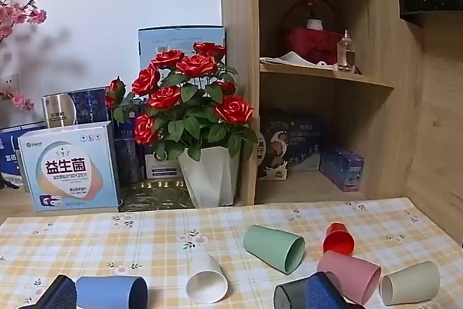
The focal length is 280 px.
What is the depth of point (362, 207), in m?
0.69
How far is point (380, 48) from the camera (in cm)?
60.5
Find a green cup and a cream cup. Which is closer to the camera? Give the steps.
Green cup: at (275, 249), depth ≈ 47.4 cm
Cream cup: at (409, 283), depth ≈ 35.1 cm
Compare the depths: 35.1 < 47.4
Closer to the camera: cream cup
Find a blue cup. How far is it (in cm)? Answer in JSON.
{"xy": [113, 293], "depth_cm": 37.5}
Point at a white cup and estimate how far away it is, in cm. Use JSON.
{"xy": [206, 278], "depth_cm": 42.4}
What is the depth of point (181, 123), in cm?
55.3
